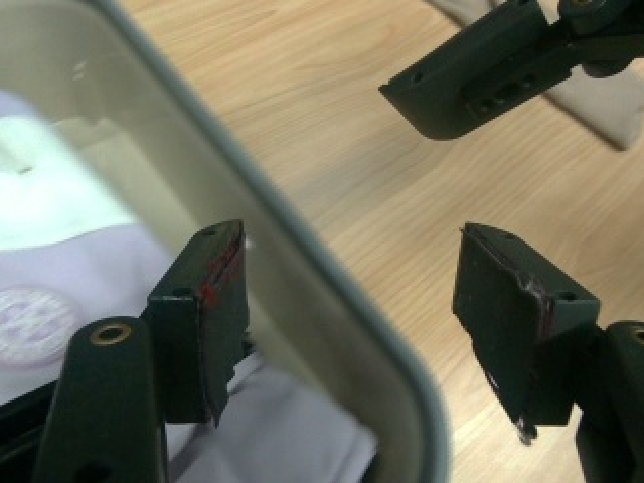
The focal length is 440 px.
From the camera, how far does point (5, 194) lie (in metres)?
0.153

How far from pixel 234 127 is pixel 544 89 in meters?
0.206

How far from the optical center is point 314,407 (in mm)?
143

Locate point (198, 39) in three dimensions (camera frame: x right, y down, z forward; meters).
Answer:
(-0.088, -0.143, 0.307)

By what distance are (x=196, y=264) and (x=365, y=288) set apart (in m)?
0.170

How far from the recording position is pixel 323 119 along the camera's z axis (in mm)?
292

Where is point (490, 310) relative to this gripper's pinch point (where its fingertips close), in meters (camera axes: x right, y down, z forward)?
(0.026, 0.006, -0.026)

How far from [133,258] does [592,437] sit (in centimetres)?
14.5

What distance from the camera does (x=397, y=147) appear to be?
0.960ft

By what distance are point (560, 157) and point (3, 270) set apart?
33.4 cm

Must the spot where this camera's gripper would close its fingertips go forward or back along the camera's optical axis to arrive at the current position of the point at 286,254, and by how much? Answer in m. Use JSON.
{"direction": "forward", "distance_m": 0.051}

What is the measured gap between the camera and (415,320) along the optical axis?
0.239 m

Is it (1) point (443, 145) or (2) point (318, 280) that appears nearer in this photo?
(2) point (318, 280)

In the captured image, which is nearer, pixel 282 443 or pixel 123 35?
pixel 282 443

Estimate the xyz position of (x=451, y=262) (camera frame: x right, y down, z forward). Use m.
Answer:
(0.077, 0.013, 0.260)

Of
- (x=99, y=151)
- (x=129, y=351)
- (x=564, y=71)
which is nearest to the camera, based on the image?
(x=129, y=351)

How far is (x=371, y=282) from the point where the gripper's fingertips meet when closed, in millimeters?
134

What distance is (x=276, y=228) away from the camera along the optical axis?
162 millimetres

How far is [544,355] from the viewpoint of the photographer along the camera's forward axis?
0.241ft

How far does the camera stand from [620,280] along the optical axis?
0.275 m

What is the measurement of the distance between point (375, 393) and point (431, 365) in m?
0.081

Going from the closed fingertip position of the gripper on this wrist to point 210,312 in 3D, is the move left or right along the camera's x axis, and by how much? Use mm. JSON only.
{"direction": "left", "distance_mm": 26}

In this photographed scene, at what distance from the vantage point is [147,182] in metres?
0.245

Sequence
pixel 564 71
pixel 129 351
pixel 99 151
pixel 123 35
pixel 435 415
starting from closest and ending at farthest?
pixel 129 351, pixel 564 71, pixel 435 415, pixel 123 35, pixel 99 151

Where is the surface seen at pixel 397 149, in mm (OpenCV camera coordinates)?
(50, -61, 292)

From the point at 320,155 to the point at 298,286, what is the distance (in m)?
0.132

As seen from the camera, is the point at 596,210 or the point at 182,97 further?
the point at 596,210
